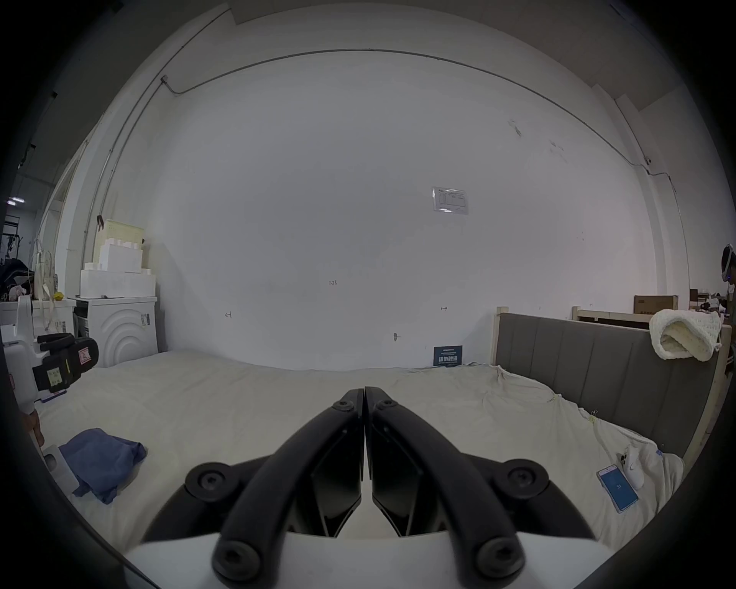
Length of the straight line joining point (194,352) and point (201,280), in cm? Leave out the unit.
46.3

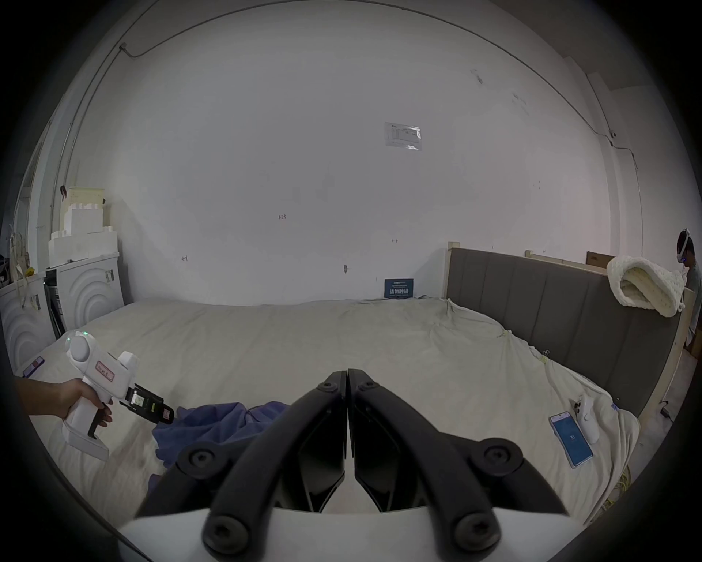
Length of the straight line joining point (460,237) and point (283,107), in cm? Leave out the unit.
133.5

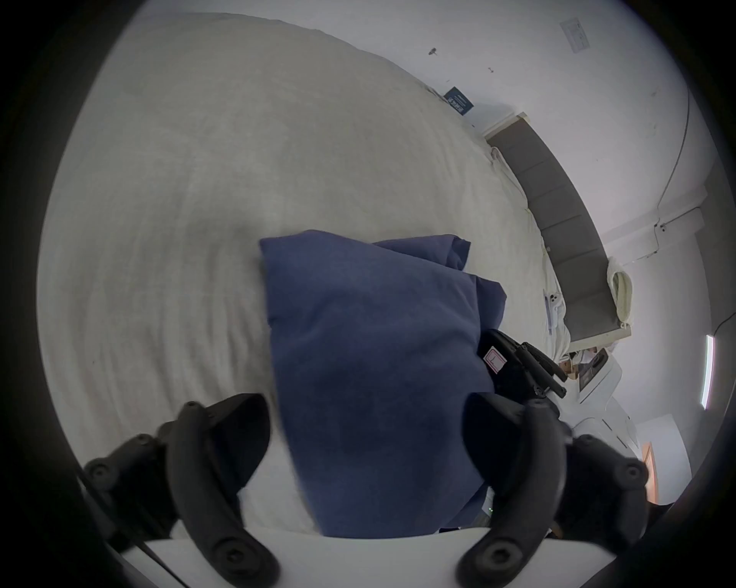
Length of the straight line joining point (370,149) and point (495,124), in cm? Leave out the unit.
127.5

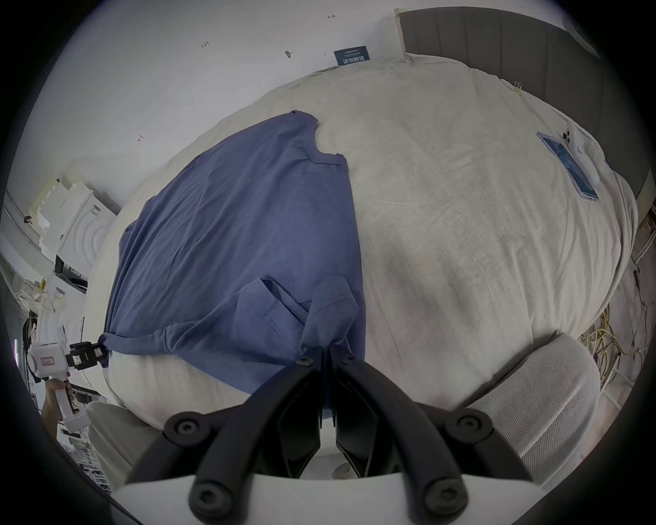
Length of the straight line joining point (163,198) and point (281,353), in cm? Leave out the unit.
47.3

